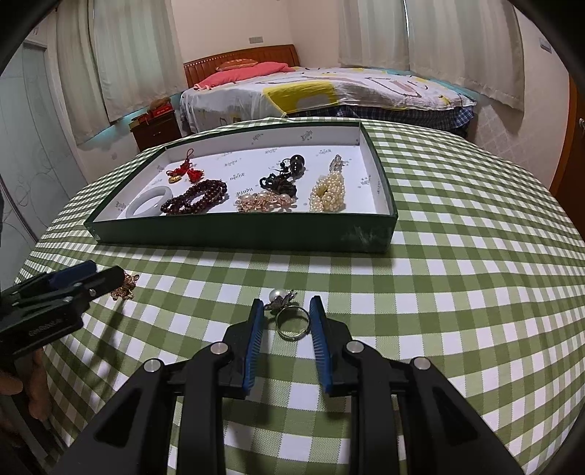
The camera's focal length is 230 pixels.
The bed @ (329, 91) has a depth from the camera of 20 in.
The distance from the camera to the point at (251, 282) is 6 in.
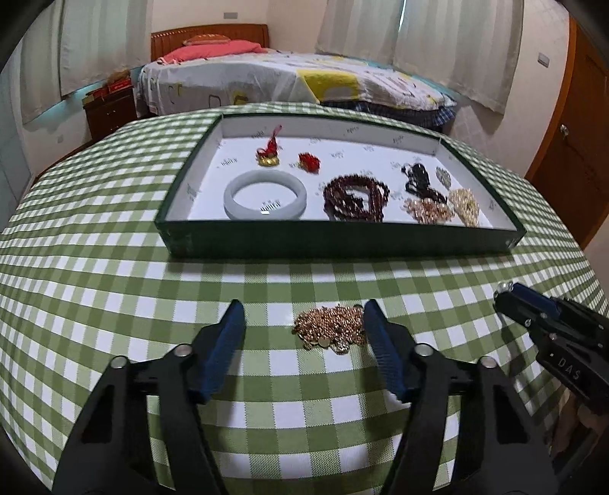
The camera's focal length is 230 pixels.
The green tray @ (342, 239) has a depth from the camera of 6 in.
The distance from the camera to the point at (195, 324) is 5 in.
